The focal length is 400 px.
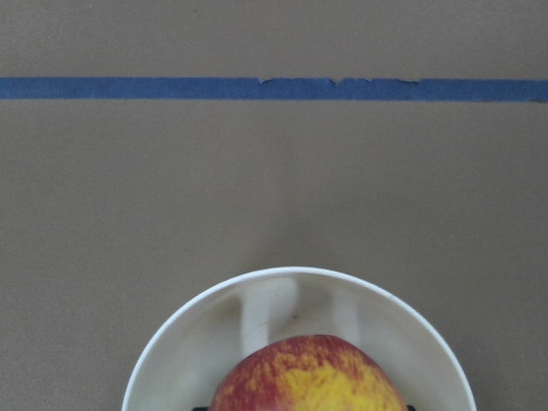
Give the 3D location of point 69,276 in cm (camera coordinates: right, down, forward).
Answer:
(-9.2, 3.1, 17.8)

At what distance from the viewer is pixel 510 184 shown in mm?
171

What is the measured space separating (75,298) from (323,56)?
6.01 inches

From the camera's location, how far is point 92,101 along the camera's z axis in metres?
0.175

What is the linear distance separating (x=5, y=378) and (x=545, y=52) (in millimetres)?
279

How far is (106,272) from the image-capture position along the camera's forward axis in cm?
17.8

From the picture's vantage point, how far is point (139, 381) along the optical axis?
0.452 feet

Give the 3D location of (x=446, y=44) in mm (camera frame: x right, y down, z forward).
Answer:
(74, -70, 170)

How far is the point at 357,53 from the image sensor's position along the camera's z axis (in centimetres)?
17.1

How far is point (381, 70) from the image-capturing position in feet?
0.562

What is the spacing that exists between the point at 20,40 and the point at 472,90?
198mm

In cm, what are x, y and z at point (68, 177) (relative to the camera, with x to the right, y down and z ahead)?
(-9.1, -1.3, 17.7)

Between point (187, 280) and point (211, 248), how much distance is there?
0.018 m

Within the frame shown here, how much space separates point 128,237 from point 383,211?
0.113m

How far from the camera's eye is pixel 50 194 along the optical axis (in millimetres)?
177

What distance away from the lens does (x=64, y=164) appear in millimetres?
176

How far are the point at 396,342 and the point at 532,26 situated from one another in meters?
0.146

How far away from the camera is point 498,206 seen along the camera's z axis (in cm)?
17.2
